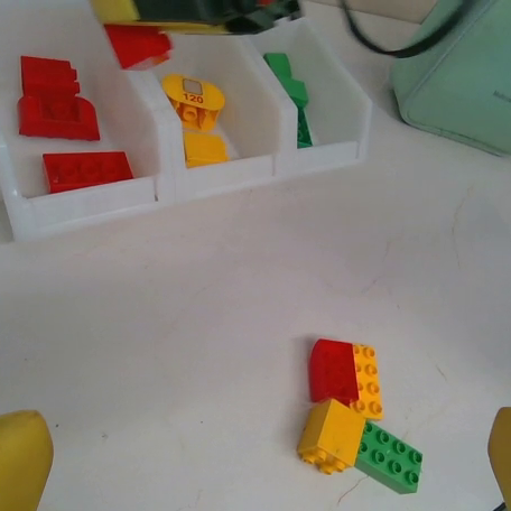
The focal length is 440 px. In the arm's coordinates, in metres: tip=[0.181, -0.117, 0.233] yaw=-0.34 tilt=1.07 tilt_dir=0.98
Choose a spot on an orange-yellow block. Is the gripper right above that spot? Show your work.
Orange-yellow block: at (332, 436)
Spot straight below the gripper: (118, 507)
Error right in the picture: about 0.135 m
Error up in the picture: about 0.047 m
Picture right, in the arm's axes = (cos(yaw), sin(yaw)) = (cos(-0.34), sin(-0.34)) = (0.943, -0.333)
Picture up, in the arm's axes = (-sin(yaw), cos(yaw)) = (0.333, 0.943)
Move = error right * picture right + error up * picture up = 0.135 * (0.943, -0.333) + 0.047 * (0.333, 0.943) = (0.143, -0.001) m
Target = tip + move = (0.181, -0.117) + (0.143, -0.001) = (0.324, -0.118) m
Length of the move = sqrt(0.143^2 + (-0.001)^2) = 0.143 m
Lined up (within 0.02 m)? 0.143 >= 0.02, so no
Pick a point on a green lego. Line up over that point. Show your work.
Green lego: at (391, 462)
Spot straight below the gripper: (118, 507)
Error right in the picture: about 0.192 m
Error up in the picture: about 0.034 m
Picture right, in the arm's axes = (cos(yaw), sin(yaw)) = (cos(-0.34), sin(-0.34)) = (0.943, -0.333)
Picture up, in the arm's axes = (-sin(yaw), cos(yaw)) = (0.333, 0.943)
Move = error right * picture right + error up * picture up = 0.192 * (0.943, -0.333) + 0.034 * (0.333, 0.943) = (0.192, -0.032) m
Target = tip + move = (0.181, -0.117) + (0.192, -0.032) = (0.373, -0.149) m
Length of the move = sqrt(0.192^2 + (-0.032)^2) = 0.195 m
Lined up already (within 0.02 m)? 0.195 >= 0.02, so no
